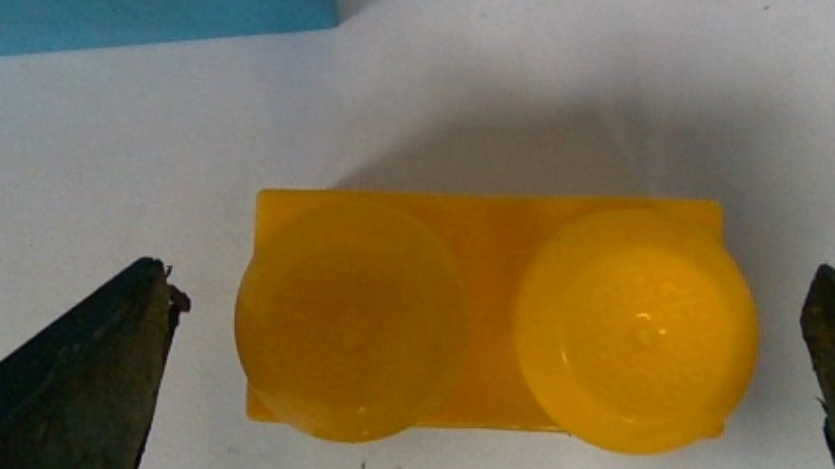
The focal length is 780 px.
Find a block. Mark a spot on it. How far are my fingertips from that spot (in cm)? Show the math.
Where the fingertips would meet: at (484, 287), depth ≈ 10.2 cm
Block: at (589, 318), depth ≈ 8.4 cm
Forward = object depth - fingertip depth = 8.4 - 10.2 = -1.8 cm
Right of the fingertips ≈ 1.0 cm
Down from the fingertips ≈ 0.0 cm
Total distance = √(forward² + right² + down²) = √((-1.8)² + 1.0² + 0.0²) = 2.1 cm
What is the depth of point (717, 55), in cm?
14.8
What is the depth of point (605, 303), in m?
0.084
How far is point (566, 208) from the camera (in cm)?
10.3
